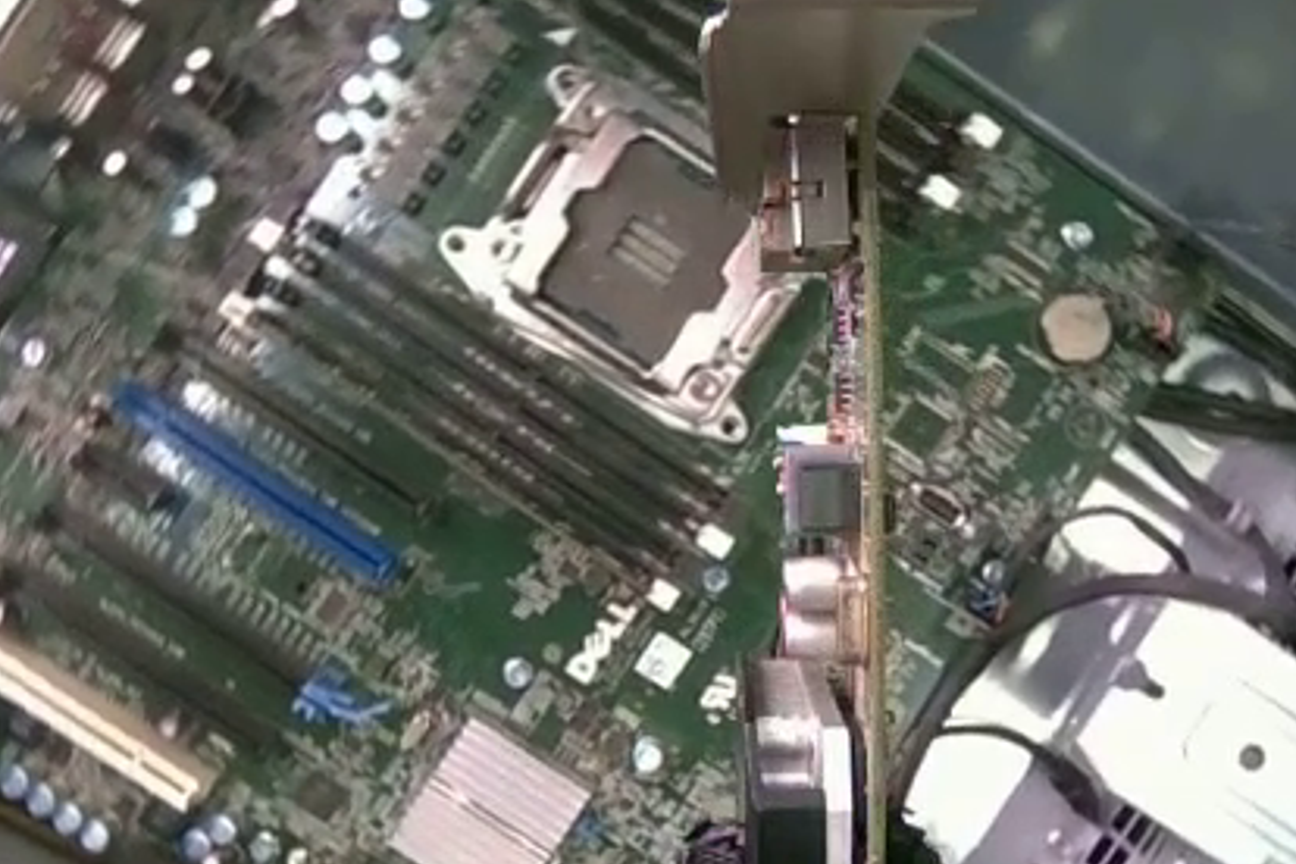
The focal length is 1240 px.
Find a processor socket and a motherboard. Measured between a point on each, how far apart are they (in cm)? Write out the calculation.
Processor socket: pixel (615, 255), depth ~ 35.1 cm
Motherboard: pixel (324, 561), depth ~ 35.2 cm
Difference across the image ~ 12.1 cm
Depth difference = 35.2 - 35.1 = 0.1 cm
Distance = sqrt(difference across the image**2 + depth difference**2) = sqrt(12.1**2 + 0.1**2) = 12.1 cm
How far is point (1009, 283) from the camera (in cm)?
35.6
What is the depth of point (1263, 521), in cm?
38.0
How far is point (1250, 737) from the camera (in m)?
0.279
